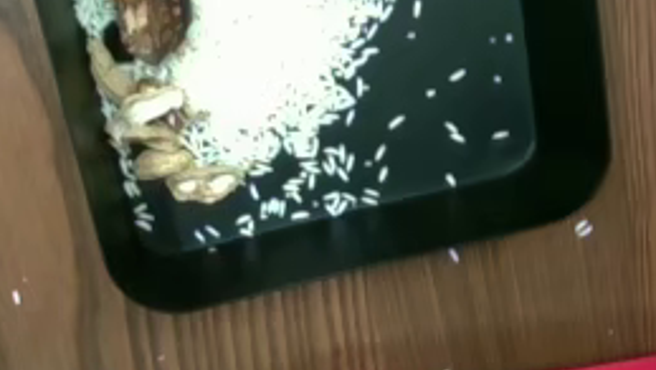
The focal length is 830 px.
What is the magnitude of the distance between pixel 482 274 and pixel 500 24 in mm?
106

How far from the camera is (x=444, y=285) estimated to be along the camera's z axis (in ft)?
1.177

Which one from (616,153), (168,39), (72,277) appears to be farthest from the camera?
(616,153)

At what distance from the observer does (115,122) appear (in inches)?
12.17

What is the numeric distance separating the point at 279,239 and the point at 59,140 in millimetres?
96

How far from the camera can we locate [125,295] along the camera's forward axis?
0.306m

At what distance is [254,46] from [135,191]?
2.87 inches

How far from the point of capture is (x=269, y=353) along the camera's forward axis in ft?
1.148

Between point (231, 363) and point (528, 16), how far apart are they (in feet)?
0.615

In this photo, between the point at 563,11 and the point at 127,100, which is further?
the point at 563,11

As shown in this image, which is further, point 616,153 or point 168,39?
point 616,153

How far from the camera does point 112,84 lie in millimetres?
305

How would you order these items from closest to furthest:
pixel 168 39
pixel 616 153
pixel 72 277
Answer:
pixel 168 39 < pixel 72 277 < pixel 616 153

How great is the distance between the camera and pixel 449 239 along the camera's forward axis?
335 millimetres

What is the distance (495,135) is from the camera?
345mm

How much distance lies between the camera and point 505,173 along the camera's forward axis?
34.9 cm

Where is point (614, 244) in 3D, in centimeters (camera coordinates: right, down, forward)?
(12.5, 2.6, 37.1)

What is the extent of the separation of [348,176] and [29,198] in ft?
0.419

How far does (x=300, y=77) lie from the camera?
0.323m

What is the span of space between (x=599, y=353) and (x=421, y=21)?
0.173m

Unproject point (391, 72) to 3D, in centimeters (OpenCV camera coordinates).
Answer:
(2.4, -4.4, 33.1)

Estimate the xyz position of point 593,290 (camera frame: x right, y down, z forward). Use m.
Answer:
(0.117, 0.047, 0.373)
